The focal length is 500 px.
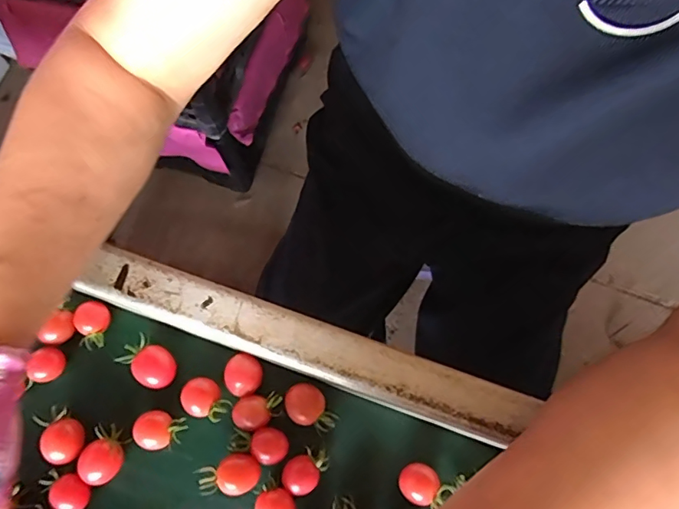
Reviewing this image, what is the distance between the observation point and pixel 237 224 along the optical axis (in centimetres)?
95.0

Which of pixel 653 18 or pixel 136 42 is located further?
pixel 136 42

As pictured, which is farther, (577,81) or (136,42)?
(136,42)

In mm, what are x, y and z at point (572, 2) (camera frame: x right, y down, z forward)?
(103, -111, 220)

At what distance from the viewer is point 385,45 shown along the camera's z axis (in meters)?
0.270

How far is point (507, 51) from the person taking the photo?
23.6 centimetres

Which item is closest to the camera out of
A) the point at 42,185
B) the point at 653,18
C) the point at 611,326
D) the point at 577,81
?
the point at 653,18

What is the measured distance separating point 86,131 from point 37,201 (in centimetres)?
4.8

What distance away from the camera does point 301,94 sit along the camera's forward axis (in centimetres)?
104.3

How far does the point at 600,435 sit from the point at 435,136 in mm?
181

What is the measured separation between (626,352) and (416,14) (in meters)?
0.230

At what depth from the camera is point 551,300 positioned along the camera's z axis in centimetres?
52.0

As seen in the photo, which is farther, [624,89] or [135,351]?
[135,351]

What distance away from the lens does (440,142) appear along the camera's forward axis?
0.276 meters

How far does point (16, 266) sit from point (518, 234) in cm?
45.1

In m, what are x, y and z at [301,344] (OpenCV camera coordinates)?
(-0.025, 0.058, 0.323)

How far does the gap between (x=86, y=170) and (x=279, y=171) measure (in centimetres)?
72.0

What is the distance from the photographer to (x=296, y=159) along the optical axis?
1012 millimetres

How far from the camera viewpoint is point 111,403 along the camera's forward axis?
35.9 centimetres

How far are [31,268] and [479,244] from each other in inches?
16.78

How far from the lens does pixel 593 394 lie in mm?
283

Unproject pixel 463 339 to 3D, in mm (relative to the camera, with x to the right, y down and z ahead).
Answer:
(131, 90, 527)

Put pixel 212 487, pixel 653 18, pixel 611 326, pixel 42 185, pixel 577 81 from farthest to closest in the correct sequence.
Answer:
pixel 611 326 → pixel 212 487 → pixel 42 185 → pixel 577 81 → pixel 653 18
